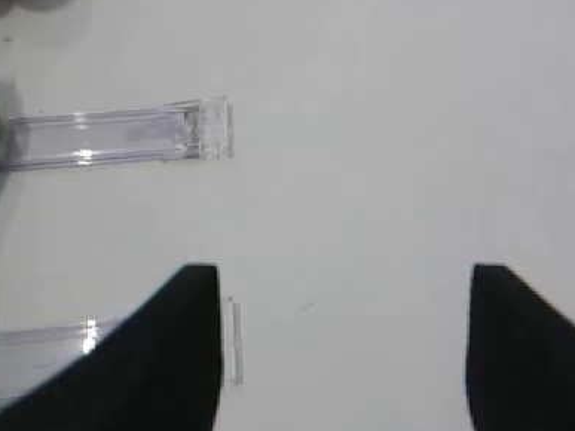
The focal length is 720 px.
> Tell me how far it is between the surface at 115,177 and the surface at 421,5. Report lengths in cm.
22.6 cm
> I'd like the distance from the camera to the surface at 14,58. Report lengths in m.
0.449 m
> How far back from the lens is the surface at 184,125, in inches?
16.5 in
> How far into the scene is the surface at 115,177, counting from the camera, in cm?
40.2 cm
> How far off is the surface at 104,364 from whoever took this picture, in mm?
89 mm
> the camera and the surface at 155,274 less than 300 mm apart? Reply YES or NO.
NO
